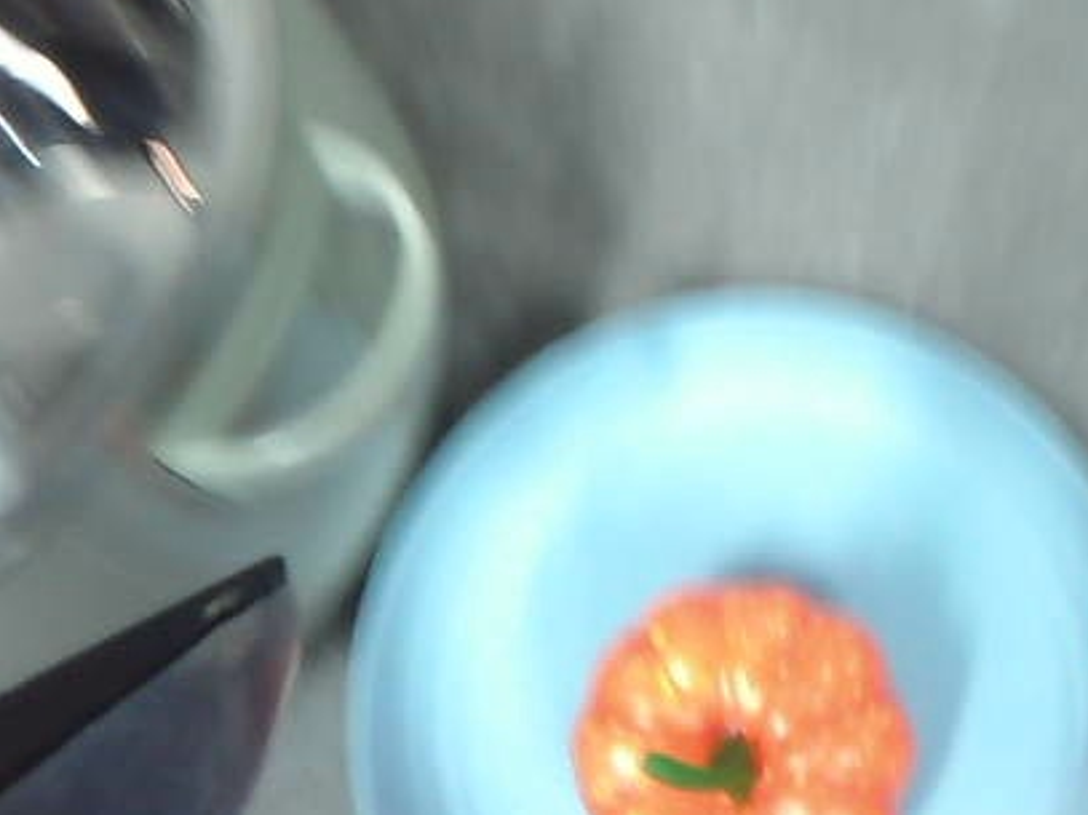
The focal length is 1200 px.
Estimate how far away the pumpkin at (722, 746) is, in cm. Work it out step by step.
Physical size ≈ 7.2 cm
Endpoints: (579, 728), (910, 770)
Size in the image = √((910 - 579)² + (770 - 728)²) = 334 px
Depth = focal length × physical size / size in the image = 1200 × 7.2 / 334 = 25.9 cm
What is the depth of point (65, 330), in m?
0.351
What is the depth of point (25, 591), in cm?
21.5
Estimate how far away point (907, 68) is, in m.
0.377
